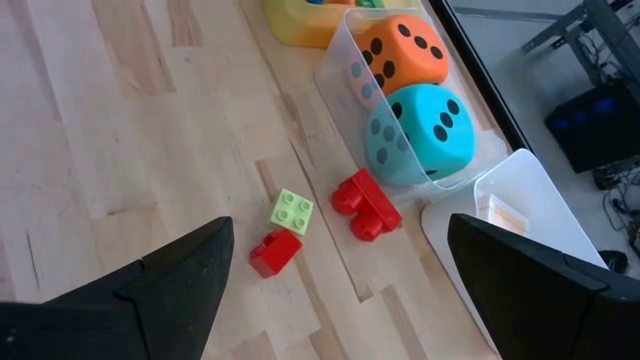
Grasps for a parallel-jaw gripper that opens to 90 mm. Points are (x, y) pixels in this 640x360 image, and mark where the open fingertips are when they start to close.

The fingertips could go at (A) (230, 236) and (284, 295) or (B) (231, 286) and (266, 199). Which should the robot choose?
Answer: A

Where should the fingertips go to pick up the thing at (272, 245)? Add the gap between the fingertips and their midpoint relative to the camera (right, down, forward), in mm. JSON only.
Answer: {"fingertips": [[233, 236], [304, 270]], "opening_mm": 66, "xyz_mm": [-40, 62, 266]}

